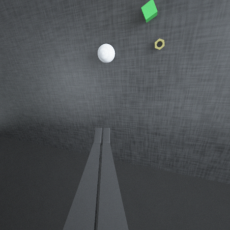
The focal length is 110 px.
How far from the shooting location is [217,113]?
0.937 feet

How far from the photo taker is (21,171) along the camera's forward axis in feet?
1.498

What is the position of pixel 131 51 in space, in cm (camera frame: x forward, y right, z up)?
(27.6, 4.2, 16.2)

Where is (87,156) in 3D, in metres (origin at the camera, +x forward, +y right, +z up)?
(0.503, -0.122, -0.180)

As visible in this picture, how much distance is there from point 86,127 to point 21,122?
1.246 feet

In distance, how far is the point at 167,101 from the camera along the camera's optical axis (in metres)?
0.308

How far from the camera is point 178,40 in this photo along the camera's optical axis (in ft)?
0.794

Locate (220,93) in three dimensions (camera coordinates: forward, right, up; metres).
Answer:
(0.265, 0.246, 0.051)

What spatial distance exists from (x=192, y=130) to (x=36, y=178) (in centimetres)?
55.3

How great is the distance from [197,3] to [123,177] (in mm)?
494

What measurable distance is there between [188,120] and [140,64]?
20.1cm

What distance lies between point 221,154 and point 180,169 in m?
0.129

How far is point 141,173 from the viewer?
416 mm

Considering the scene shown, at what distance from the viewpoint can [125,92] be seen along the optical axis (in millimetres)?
330

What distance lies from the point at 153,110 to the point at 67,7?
0.358m

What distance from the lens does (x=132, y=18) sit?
0.805ft

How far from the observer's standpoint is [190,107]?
0.977 feet

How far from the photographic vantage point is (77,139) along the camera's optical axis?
0.488m
